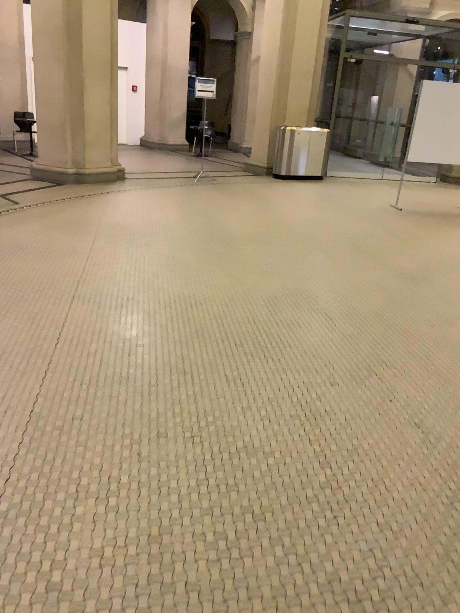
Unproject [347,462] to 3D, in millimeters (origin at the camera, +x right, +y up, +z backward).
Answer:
(528, -725, -2271)

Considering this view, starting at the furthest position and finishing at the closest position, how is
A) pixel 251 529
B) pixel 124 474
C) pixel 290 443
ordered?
pixel 290 443, pixel 124 474, pixel 251 529

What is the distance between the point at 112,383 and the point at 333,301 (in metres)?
2.07

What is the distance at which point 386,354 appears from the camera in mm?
3316

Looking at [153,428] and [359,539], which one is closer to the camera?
[359,539]

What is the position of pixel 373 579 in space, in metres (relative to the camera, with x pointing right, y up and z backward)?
(0.49, -0.94, -1.72)

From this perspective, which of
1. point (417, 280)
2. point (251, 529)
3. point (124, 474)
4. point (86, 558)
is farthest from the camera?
point (417, 280)

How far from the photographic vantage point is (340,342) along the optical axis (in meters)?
3.43

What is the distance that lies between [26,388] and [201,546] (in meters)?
1.32

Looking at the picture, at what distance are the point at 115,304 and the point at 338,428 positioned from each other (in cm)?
193

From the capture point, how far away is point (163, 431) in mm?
2375

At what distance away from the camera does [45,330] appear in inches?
127

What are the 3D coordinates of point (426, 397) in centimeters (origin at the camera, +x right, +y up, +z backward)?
(110, -55, -284)

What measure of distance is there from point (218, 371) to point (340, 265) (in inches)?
96.9

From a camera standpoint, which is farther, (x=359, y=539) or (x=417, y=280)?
(x=417, y=280)

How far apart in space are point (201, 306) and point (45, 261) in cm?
160

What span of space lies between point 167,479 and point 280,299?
88.0 inches

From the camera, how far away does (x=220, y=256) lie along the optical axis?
4.97 m

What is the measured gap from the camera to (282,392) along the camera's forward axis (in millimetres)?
2781

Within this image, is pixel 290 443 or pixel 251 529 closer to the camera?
pixel 251 529

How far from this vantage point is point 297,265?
4891 millimetres

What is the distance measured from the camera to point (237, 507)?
6.44 feet

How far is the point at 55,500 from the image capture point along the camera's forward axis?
1.92m
